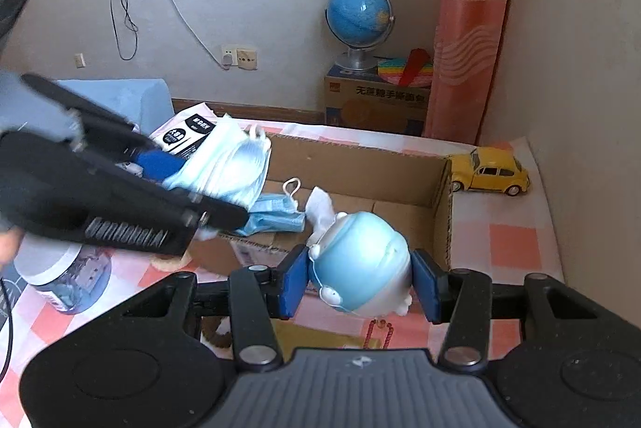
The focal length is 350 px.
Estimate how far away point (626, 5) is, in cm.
22.1
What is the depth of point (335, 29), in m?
0.99
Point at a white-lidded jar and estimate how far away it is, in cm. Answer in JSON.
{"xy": [79, 278], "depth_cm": 23.4}
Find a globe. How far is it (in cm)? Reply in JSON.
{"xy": [358, 10], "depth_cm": 92.1}
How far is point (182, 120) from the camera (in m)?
0.50
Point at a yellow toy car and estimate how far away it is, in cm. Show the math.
Position in the image: (488, 168)
Edge pixels: (488, 190), (492, 147)
Span in the image = √((492 − 488)² + (190 − 147)²) = 43 px
Actual span ≈ 5.0 cm
Depth = focal length × actual span / span in the image = 350 × 5.0 / 43 = 40.7 cm
